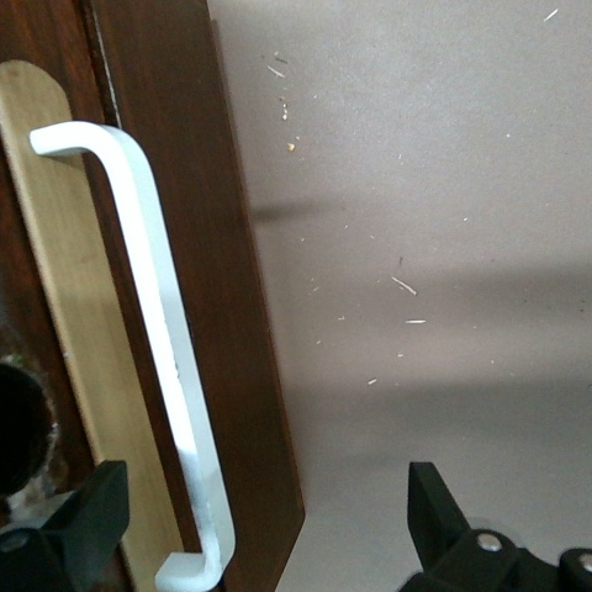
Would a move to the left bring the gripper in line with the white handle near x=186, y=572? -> Yes.
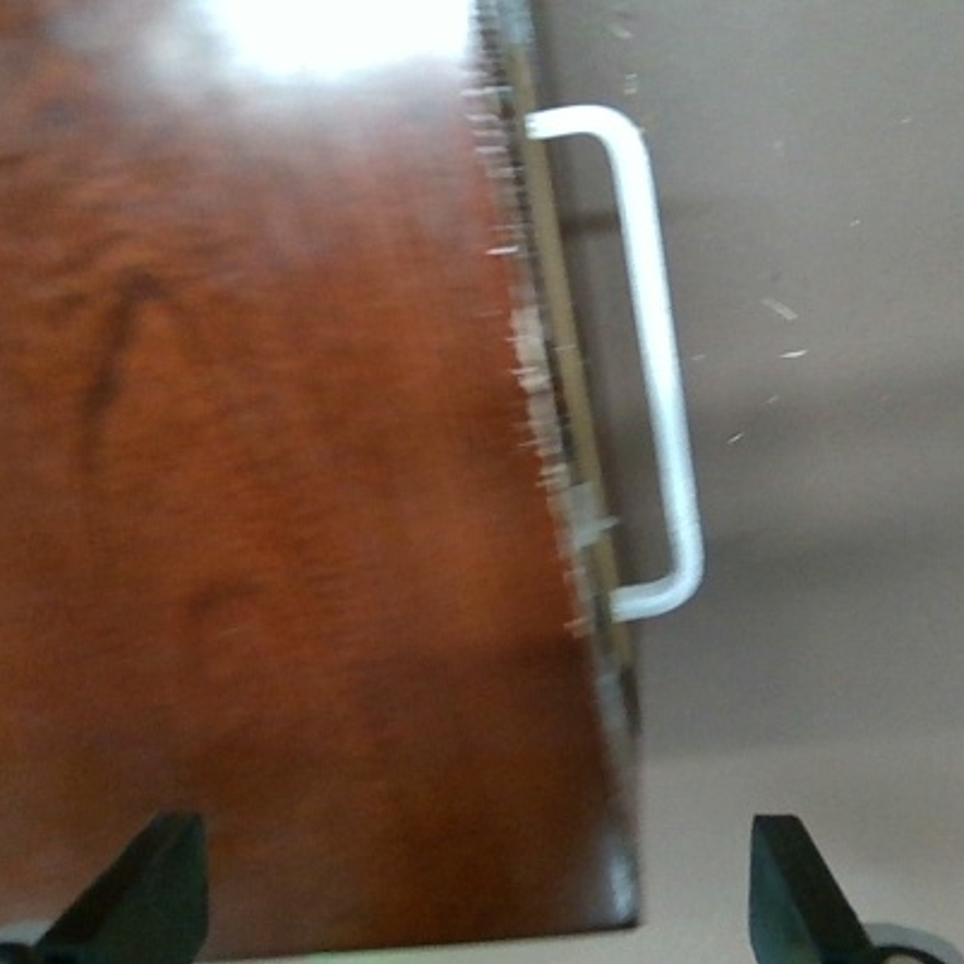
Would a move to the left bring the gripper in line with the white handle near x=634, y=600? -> No.
